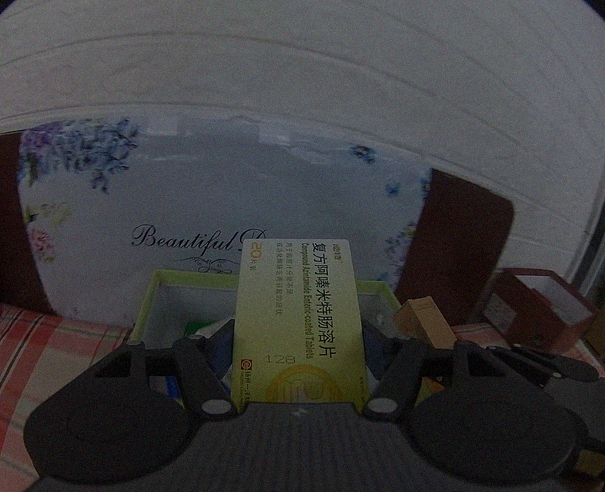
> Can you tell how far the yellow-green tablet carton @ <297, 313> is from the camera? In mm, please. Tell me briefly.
Close to 133 millimeters.
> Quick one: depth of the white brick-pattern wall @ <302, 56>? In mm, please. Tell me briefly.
Estimated at 230 millimeters.
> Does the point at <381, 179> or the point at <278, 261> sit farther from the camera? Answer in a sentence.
That would be the point at <381, 179>.
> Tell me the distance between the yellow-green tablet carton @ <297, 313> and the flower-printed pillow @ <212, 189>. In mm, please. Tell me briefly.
About 175 millimeters, straight-line.
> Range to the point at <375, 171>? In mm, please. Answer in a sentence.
The depth is 282 millimeters.
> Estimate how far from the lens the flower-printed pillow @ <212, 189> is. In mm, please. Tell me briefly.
Around 257 millimeters.
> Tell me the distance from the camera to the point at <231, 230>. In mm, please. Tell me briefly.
Roughly 281 millimeters.
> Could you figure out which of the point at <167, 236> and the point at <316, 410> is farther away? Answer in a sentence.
It's the point at <167, 236>.
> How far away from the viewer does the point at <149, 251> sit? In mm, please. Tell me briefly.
Close to 273 millimeters.
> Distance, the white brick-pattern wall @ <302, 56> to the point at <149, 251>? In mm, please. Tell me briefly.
Estimated: 257 millimeters.
